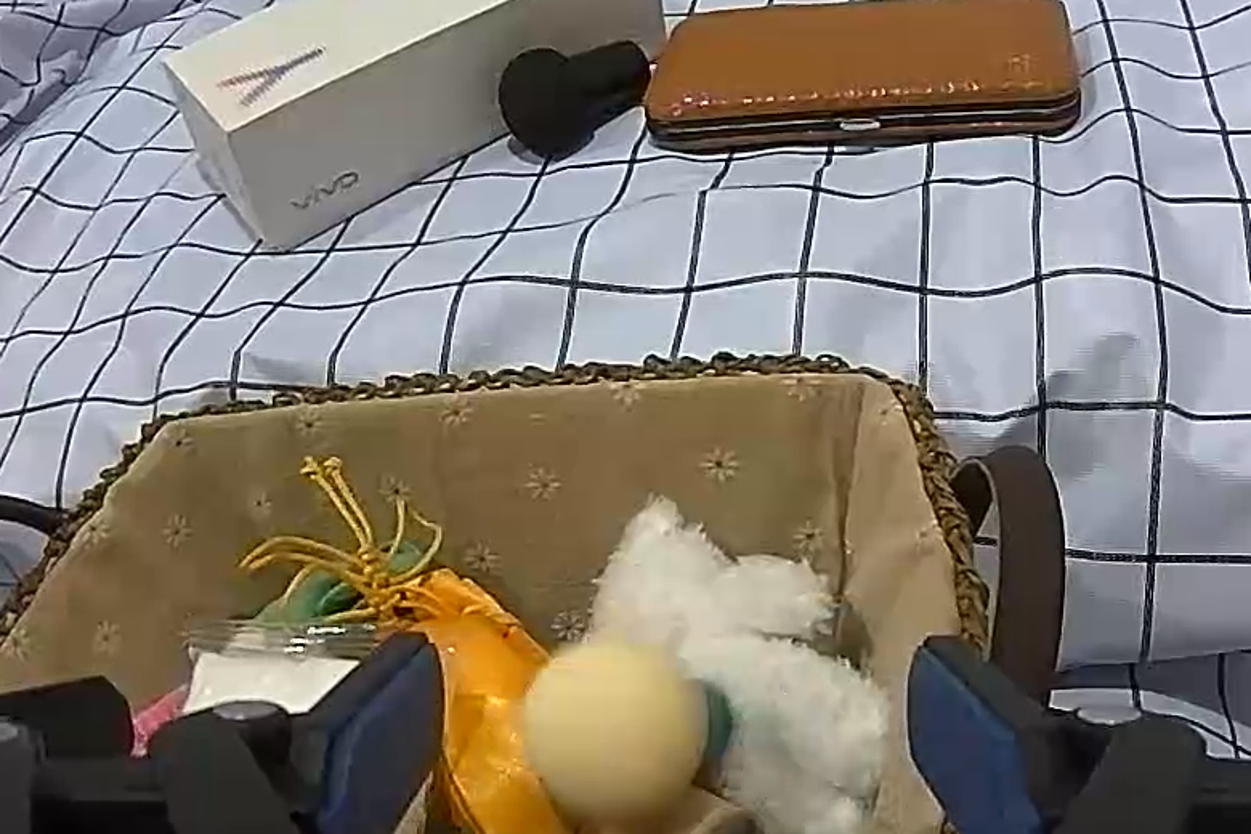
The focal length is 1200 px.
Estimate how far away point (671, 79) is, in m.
0.423
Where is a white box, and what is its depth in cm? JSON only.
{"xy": [361, 79], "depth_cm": 40.4}
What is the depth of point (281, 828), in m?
0.075
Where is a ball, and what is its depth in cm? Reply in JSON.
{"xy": [611, 709], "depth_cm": 24.2}
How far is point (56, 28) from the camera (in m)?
0.568
